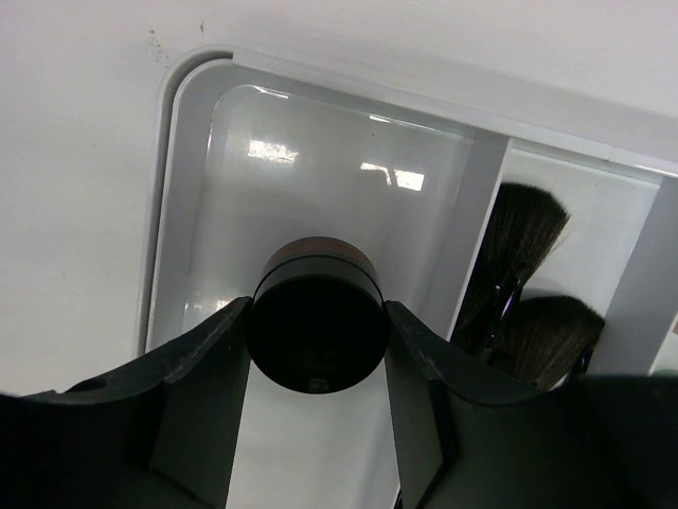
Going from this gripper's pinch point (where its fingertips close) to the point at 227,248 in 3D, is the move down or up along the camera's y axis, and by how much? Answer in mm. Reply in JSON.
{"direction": "up", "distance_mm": 22}

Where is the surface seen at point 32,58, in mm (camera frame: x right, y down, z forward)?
(-111, -75, 151)

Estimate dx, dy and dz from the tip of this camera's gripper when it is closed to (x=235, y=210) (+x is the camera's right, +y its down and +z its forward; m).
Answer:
(-0.034, -0.037, 0.014)

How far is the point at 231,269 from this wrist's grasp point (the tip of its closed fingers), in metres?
0.04

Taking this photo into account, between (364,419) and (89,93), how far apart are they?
0.18 metres

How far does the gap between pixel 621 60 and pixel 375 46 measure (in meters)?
0.09

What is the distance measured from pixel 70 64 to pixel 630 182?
0.22 meters

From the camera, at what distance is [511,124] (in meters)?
0.15

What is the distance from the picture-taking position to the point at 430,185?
163 millimetres

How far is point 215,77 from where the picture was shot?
146 mm

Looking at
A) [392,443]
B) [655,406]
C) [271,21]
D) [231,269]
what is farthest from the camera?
[392,443]

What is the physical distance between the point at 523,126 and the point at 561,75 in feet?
0.09

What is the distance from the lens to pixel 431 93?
153 mm

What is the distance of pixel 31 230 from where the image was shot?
0.549ft

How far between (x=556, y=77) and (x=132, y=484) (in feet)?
0.60

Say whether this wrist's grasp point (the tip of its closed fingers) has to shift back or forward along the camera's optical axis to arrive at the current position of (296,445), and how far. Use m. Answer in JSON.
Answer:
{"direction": "forward", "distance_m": 0.044}

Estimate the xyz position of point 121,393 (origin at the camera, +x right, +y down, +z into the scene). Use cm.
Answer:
(-3.4, 2.1, 6.5)

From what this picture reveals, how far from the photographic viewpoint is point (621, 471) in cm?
3.3

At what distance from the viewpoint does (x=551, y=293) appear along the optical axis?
0.18m

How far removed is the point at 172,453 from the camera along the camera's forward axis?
7.9cm

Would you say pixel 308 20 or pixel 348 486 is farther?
pixel 348 486

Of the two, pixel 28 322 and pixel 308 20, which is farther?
pixel 28 322

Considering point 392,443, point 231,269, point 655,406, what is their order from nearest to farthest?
point 655,406
point 231,269
point 392,443

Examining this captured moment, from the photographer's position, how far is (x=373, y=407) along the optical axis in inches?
7.44

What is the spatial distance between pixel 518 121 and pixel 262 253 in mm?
111

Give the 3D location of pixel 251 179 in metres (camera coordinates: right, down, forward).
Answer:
(-0.032, -0.032, 0.160)

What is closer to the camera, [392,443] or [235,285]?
[235,285]
